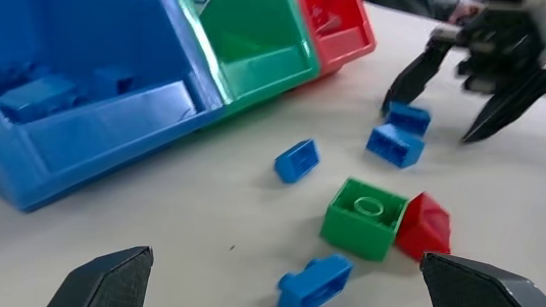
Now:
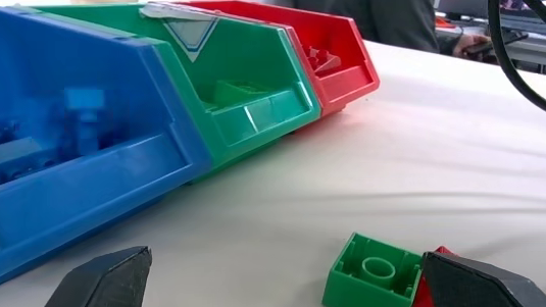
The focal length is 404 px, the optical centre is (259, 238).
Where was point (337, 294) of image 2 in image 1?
[333, 227]
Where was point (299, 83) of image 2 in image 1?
[302, 41]
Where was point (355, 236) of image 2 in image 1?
[349, 181]
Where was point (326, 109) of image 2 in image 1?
[325, 68]
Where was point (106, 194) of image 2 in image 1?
[135, 132]
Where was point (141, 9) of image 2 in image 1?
out of view
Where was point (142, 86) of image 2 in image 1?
[163, 35]
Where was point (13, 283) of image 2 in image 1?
[50, 208]
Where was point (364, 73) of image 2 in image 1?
[362, 35]
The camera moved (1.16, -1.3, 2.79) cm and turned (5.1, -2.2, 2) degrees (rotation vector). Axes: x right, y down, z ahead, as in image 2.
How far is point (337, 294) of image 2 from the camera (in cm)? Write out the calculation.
Match in image 1: (333, 227)
Lens distortion: small
With the camera's turn undone = (333, 227) rotated by (-5.1, 2.2, -2) degrees = (349, 260)
Shift in y = 260 - 294 = -34 px
Pixels from centre = 260 - 238 = 22 px
Depth = (focal length · move down - pixels from centre · move ahead) / shift = (404 · (-1.3) - 22 · 2.79) / (-34) = (-525.2 - 61.38) / (-34) = -586.58 / (-34) = 17.3 cm
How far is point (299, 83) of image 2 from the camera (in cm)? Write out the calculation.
Match in image 1: (302, 41)
Lens distortion: small
With the camera's turn undone = (302, 41) rotated by (-5.1, 2.2, -2) degrees = (310, 81)
Shift in x = 310 - 299 = 11 px
Pixels from centre = 310 - 259 = 51 px
Depth = (focal length · move right - pixels from centre · move ahead) / shift = (404 · 1.16 - 51 · 2.79) / 11 = (468.64 - 142.29) / 11 = 326.35 / 11 = 29.7 cm
